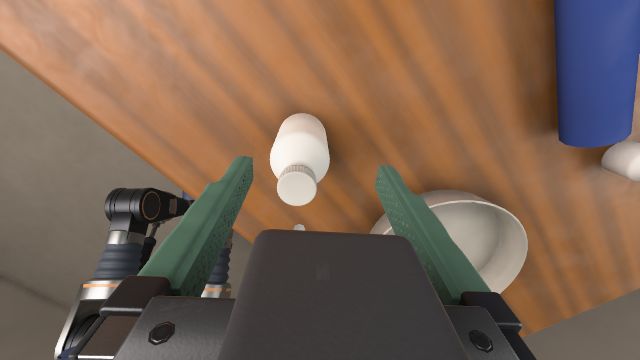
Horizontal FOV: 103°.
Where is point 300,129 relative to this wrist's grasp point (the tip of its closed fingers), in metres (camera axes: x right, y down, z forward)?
(-0.016, -0.044, 0.080)

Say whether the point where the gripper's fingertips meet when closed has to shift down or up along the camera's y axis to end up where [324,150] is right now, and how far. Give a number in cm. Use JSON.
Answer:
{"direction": "up", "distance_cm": 2.3}

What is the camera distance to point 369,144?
13.23 inches

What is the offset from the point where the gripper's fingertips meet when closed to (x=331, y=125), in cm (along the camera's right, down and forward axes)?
(1.7, -6.4, 15.4)

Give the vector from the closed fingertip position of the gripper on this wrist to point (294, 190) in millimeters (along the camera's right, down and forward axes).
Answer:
(-17, 13, 35)

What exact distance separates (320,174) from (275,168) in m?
0.043

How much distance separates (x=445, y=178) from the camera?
0.363 meters

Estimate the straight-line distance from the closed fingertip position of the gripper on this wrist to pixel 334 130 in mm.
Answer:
169

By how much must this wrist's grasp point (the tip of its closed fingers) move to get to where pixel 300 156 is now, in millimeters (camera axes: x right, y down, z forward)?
(-14, -16, 56)

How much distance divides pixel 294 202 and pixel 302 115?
0.131 meters

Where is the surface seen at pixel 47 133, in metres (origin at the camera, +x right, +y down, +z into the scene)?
(-1.169, -0.200, 1.097)

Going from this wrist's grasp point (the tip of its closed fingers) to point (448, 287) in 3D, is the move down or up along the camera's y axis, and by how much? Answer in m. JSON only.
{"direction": "down", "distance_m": 0.039}

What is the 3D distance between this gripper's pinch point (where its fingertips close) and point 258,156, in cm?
19.0

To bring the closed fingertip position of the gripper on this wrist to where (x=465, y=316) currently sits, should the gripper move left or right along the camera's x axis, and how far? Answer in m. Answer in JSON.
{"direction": "right", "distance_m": 0.037}

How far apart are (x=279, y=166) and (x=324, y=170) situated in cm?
4.4

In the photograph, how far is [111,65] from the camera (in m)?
0.285

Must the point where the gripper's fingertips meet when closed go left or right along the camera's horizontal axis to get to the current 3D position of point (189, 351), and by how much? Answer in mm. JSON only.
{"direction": "left", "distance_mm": 22}

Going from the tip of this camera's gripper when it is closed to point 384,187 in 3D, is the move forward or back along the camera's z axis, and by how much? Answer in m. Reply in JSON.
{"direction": "back", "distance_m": 0.019}

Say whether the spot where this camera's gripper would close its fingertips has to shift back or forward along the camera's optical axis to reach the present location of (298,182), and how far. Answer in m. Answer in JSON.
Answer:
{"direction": "forward", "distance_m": 0.032}

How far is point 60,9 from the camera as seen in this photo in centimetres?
26.0
